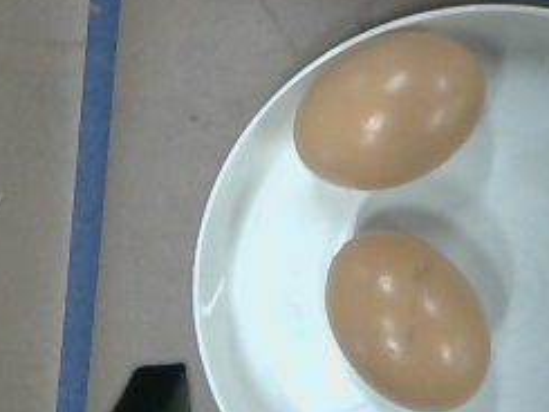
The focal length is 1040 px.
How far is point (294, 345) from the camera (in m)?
0.33
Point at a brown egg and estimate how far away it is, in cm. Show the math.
Position in the image: (386, 113)
Edges: (302, 154), (480, 65)
Size in pixels = √((480 − 302)² + (154 − 65)²) = 199 px
True size ≈ 5.7 cm
Distance = focal length × true size ÷ size in pixels = 1040 × 5.7 ÷ 199 = 29.8 cm
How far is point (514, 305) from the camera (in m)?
0.33
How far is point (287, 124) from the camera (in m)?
0.32
